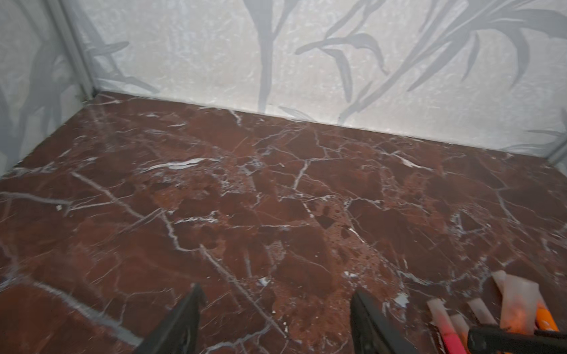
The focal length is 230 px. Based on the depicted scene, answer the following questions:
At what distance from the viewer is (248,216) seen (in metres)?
0.328

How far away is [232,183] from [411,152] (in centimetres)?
41.2

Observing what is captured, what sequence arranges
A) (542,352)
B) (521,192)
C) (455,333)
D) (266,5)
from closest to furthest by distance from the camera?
(542,352)
(455,333)
(266,5)
(521,192)

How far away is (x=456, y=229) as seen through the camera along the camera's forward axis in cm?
38.8

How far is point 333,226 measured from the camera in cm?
34.4

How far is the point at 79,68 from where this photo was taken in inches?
17.89

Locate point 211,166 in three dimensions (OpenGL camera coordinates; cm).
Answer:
(-12.4, 1.7, -38.2)

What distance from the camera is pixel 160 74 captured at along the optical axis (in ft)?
1.626

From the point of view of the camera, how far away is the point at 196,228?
300mm

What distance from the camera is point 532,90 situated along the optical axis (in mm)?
554

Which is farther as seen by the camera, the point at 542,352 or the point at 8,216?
the point at 8,216

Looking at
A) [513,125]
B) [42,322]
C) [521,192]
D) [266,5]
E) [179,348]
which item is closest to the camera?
[179,348]

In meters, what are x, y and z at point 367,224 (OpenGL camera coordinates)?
(0.131, -0.069, -0.360)

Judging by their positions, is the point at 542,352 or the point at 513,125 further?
the point at 513,125

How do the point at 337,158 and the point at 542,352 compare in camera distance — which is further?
the point at 337,158

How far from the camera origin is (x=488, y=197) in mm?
464

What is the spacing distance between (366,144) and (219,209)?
35.7 centimetres

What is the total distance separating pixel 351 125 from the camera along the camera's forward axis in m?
0.593

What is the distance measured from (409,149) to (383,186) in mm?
167

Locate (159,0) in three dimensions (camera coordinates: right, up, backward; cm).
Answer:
(-23.2, 30.8, -41.1)

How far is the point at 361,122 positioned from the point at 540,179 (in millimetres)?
423

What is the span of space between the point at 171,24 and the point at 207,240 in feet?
1.333

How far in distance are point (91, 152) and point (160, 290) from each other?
0.856 feet
